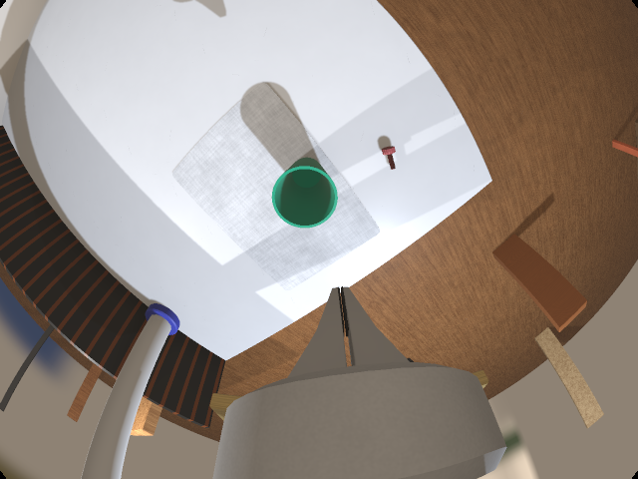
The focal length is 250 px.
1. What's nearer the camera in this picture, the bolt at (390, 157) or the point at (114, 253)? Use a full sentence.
Looking at the bolt at (390, 157) and the point at (114, 253), the camera sits closer to the bolt at (390, 157).
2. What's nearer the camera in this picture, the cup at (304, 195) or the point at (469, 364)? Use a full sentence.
Looking at the cup at (304, 195) and the point at (469, 364), the camera sits closer to the cup at (304, 195).
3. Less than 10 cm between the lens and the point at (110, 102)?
No.
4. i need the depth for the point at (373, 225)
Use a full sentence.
In this image, the depth of the point at (373, 225) is roughly 38.6 cm.
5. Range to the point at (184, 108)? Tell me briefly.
The point at (184, 108) sits 28.6 cm from the camera.
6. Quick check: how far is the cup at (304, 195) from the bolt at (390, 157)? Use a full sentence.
The distance of the cup at (304, 195) from the bolt at (390, 157) is about 13.3 cm.
